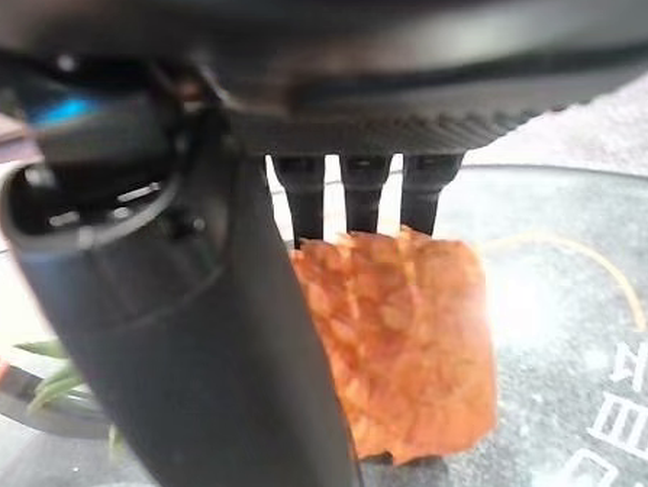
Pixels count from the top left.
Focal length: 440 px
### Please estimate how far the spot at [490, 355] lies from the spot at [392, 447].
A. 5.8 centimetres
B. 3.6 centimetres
B. 3.6 centimetres

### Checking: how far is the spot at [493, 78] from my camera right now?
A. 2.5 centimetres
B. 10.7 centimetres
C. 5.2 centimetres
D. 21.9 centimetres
C. 5.2 centimetres

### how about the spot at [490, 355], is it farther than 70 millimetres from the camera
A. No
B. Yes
B. Yes

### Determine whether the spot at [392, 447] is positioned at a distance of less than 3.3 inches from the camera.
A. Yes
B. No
B. No

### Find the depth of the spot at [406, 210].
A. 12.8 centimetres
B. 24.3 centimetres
A. 12.8 centimetres

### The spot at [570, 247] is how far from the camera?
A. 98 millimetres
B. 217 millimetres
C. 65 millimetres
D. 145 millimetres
B. 217 millimetres

